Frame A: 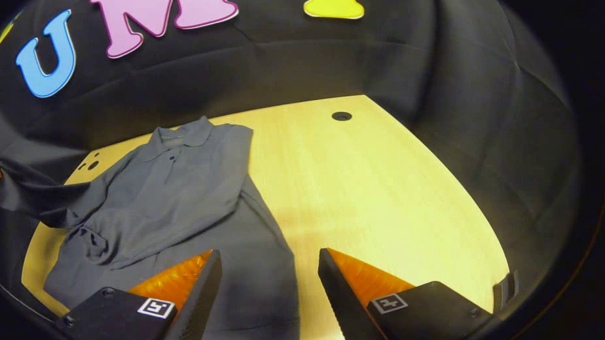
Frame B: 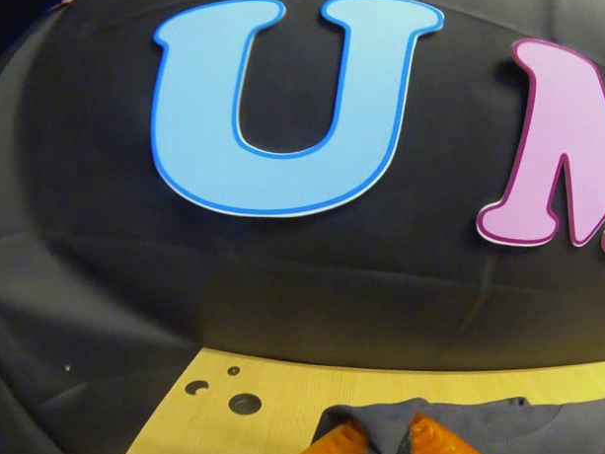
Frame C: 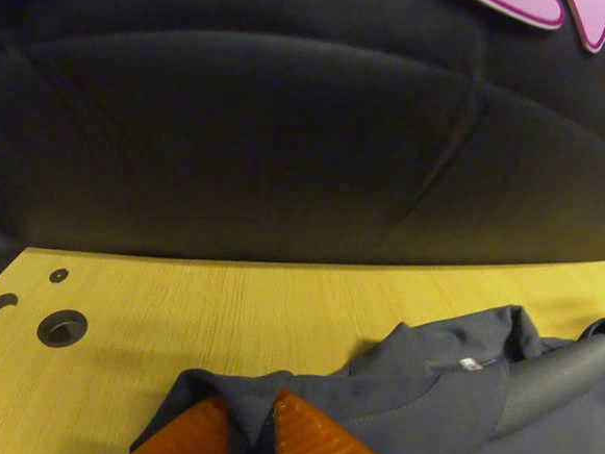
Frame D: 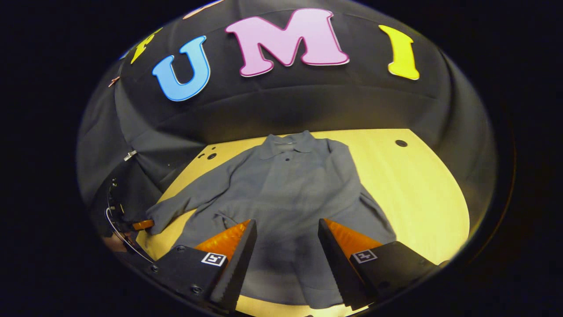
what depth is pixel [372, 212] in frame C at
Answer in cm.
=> about 29.9 centimetres
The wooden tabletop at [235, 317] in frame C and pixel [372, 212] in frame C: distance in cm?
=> about 16.5 centimetres
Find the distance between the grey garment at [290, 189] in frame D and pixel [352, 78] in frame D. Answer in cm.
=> about 45.9 centimetres
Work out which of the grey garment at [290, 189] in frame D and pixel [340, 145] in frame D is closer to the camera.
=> the grey garment at [290, 189] in frame D
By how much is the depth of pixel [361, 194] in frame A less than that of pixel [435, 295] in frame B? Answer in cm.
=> 4.9 centimetres
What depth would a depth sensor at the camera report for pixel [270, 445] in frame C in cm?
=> about 9.0 centimetres
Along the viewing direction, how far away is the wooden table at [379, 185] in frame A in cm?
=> about 33.3 centimetres
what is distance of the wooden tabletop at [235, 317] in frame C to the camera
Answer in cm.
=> about 28.9 centimetres
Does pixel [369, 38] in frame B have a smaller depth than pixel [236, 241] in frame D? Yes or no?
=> no
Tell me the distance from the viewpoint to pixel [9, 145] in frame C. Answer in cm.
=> about 18.5 centimetres
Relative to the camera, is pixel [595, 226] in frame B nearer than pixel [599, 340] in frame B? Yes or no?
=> yes
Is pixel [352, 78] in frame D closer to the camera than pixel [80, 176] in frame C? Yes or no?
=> no
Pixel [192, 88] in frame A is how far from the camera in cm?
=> about 48.1 centimetres
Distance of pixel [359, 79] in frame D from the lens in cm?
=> about 35.5 centimetres
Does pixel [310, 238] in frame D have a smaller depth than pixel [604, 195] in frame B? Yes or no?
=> yes
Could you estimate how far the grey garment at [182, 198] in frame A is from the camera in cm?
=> about 32.2 centimetres
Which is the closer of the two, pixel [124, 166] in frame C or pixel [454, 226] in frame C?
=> pixel [124, 166] in frame C
